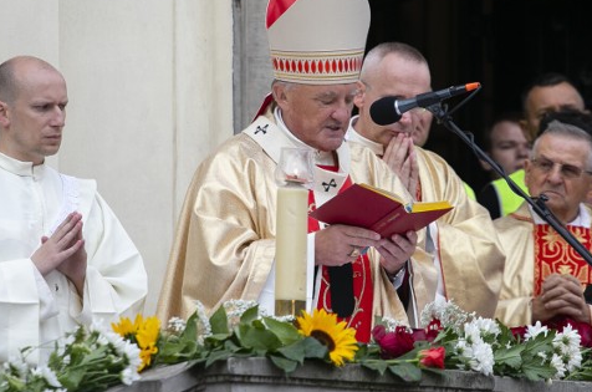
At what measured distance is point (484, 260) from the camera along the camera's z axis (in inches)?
641

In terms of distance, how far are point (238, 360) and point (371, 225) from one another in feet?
7.82

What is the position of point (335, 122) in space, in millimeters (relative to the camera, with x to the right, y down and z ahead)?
(136, -255, 14796)

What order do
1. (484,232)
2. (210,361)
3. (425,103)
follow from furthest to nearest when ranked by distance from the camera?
1. (484,232)
2. (425,103)
3. (210,361)

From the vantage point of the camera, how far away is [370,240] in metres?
13.7

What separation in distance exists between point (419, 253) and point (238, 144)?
75 centimetres

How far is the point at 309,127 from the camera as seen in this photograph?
48.9ft

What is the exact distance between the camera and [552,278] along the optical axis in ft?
54.5

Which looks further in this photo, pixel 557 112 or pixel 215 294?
pixel 557 112

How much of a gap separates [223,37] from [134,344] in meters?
6.65

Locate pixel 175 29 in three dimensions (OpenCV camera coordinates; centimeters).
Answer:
(-51, -70, 1797)

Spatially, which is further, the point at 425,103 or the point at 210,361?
the point at 425,103

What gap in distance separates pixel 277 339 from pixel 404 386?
1.80ft

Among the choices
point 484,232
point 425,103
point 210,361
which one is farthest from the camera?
point 484,232

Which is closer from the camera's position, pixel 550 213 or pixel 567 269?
pixel 550 213

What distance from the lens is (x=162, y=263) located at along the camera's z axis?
58.3 feet

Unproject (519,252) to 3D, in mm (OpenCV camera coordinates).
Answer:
(931, 233, 17760)

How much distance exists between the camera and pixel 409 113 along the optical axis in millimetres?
17028

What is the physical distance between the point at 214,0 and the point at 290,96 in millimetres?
3257

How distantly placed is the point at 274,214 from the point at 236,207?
0.43 feet

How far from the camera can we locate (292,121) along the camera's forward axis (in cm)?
1505

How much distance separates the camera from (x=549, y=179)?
17587 millimetres

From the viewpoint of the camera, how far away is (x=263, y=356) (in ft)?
37.5
